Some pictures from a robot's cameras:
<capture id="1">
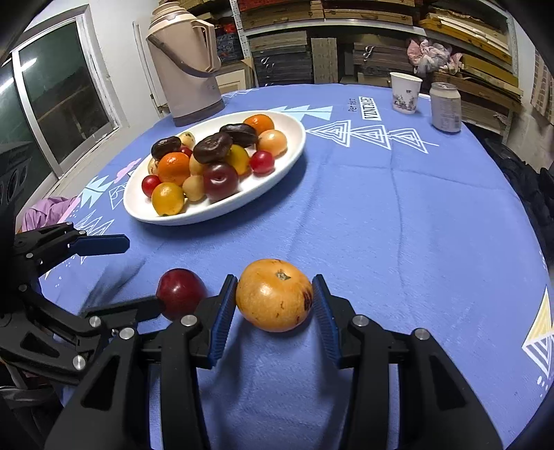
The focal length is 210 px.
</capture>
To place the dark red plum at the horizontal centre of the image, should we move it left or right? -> right
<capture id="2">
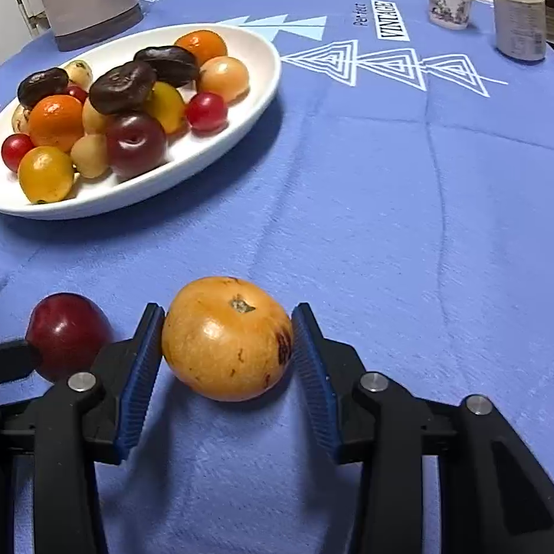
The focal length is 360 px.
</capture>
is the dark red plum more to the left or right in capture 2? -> left
